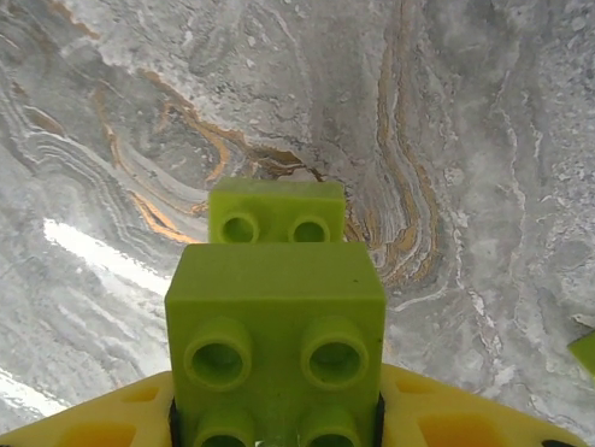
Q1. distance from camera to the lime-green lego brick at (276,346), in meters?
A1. 0.071 m

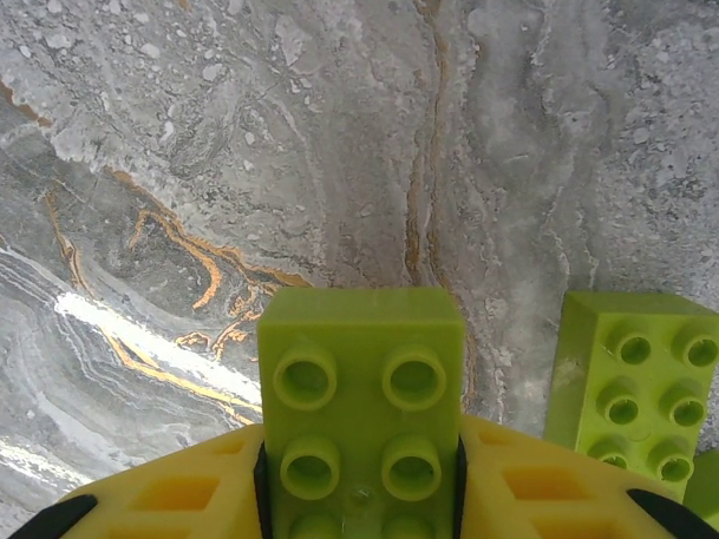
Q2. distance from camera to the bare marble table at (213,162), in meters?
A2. 0.120 m

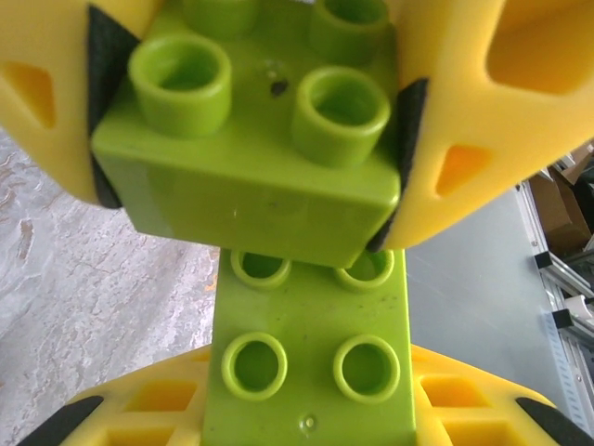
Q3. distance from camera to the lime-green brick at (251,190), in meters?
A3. 0.037 m

